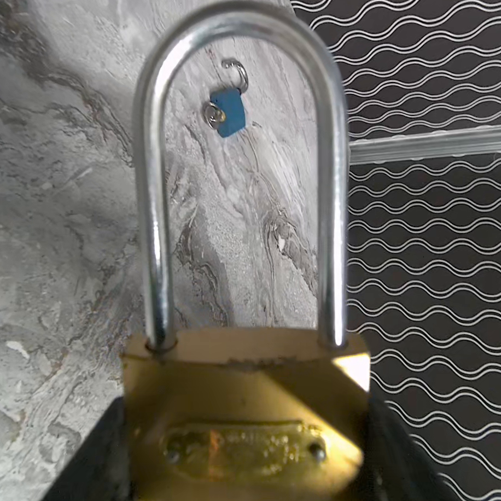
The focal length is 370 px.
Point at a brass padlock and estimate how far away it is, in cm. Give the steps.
Location: (245, 402)
Edge pixels: (144, 275), (344, 275)
Span in the image = 344 - 144 = 200 px
True span: about 4.4 cm
Depth = focal length * true span / span in the image = 370 * 4.4 / 200 = 8.1 cm
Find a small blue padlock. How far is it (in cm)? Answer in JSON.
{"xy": [223, 112], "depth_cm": 33.7}
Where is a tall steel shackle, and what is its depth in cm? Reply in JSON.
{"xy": [234, 21], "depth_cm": 7.4}
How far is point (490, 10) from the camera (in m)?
0.531
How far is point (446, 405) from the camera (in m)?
0.608
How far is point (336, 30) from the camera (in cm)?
60.0
